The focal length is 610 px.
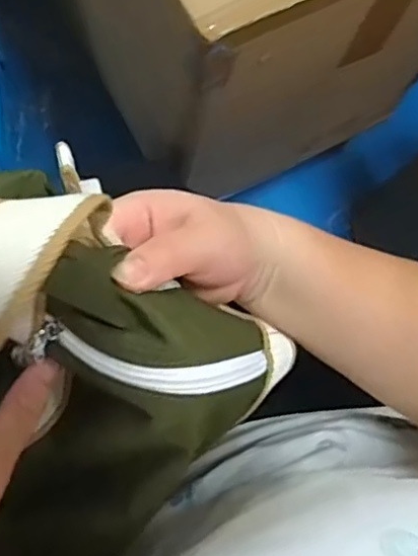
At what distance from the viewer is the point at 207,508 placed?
0.405m

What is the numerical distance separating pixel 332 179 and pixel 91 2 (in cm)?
62.6

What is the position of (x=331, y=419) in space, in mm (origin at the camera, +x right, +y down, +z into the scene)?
(82, 94, 462)

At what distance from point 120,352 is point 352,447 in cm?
21.2

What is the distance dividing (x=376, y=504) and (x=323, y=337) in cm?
11.4

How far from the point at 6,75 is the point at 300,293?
3.131 feet

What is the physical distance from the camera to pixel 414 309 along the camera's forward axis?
0.369 meters

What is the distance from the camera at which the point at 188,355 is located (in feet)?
0.950

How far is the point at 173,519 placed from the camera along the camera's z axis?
16.23 inches

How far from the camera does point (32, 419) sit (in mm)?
308

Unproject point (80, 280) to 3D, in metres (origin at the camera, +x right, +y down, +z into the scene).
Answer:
(-0.054, 0.000, 0.253)

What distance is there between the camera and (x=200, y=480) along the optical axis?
1.395ft

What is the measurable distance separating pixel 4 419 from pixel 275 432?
0.684ft

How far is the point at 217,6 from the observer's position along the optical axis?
1.480 ft

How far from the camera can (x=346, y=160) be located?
1159mm

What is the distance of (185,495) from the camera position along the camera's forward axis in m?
0.421

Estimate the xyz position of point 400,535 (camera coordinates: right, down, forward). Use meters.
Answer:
(0.069, 0.093, 0.260)
